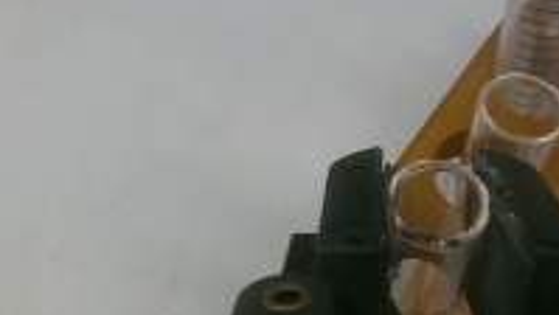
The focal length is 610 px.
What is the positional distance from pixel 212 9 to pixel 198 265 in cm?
14.0

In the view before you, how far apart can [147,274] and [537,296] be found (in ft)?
0.54

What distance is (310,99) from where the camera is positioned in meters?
0.26

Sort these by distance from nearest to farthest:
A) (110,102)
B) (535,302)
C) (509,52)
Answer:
(535,302) → (509,52) → (110,102)

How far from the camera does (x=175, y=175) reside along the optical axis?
23.7 cm

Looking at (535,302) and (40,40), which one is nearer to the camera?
(535,302)

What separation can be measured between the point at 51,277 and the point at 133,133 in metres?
0.07

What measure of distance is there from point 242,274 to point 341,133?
0.07 m

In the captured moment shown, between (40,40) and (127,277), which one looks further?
(40,40)

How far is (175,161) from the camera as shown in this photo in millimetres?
242

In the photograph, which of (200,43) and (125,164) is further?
(200,43)

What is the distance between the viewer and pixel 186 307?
0.20 m

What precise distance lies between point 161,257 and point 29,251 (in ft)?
0.15

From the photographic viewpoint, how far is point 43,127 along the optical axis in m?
0.26

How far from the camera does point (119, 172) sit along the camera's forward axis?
0.791 ft

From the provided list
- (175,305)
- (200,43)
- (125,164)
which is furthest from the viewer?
(200,43)

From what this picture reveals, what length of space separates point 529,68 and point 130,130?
6.67 inches

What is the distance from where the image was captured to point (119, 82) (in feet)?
0.90

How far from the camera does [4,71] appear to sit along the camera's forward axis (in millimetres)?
284

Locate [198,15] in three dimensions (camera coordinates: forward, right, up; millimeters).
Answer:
(299, -37, 67)

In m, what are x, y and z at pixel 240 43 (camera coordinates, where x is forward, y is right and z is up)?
(0.284, -0.017, 0.051)

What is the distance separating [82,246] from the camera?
0.22m

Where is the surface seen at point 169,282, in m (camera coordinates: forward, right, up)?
(0.208, -0.035, -0.042)
